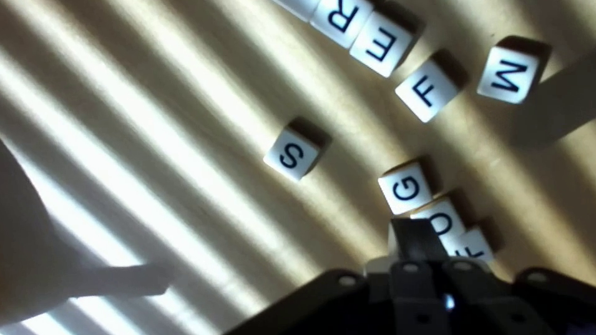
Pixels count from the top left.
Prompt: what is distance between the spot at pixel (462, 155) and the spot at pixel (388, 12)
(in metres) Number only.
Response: 0.065

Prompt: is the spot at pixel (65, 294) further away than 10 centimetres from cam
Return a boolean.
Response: true

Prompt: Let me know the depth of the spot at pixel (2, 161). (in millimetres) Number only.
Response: 230

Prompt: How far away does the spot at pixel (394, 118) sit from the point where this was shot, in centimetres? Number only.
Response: 19.0

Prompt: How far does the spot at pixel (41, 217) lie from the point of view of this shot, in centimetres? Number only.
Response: 23.7

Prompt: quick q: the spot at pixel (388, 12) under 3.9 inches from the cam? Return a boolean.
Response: false

